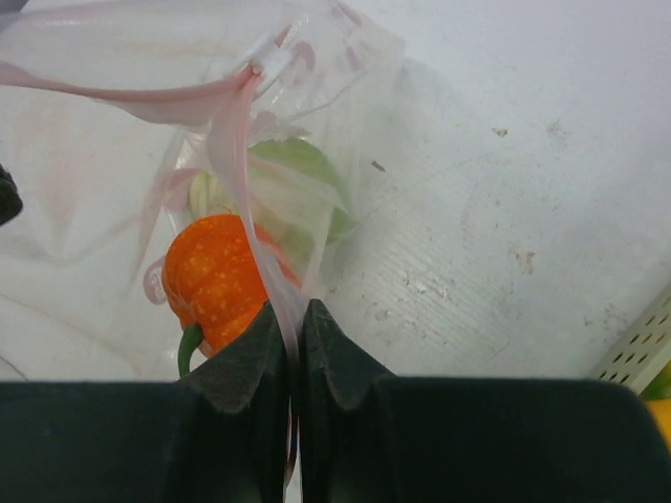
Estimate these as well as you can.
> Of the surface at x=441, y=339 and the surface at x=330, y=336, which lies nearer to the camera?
the surface at x=330, y=336
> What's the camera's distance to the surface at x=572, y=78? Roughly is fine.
344 mm
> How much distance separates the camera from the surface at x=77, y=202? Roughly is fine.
383 mm
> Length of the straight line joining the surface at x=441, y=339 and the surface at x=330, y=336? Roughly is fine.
238 mm
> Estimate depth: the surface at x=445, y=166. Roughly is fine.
346 mm
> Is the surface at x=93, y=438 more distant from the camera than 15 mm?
yes
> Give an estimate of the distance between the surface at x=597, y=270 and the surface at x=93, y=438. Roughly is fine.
348 mm
